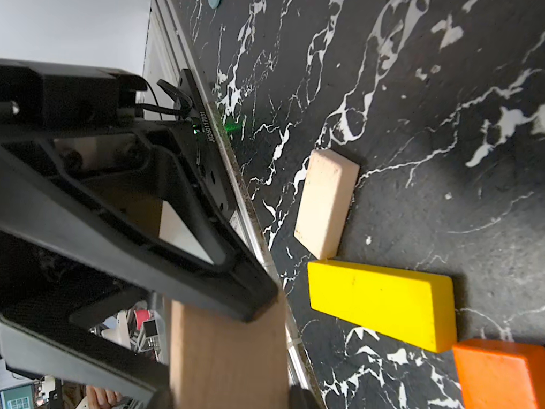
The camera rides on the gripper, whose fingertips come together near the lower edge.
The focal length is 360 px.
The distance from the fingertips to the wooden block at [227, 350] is 18 millimetres.
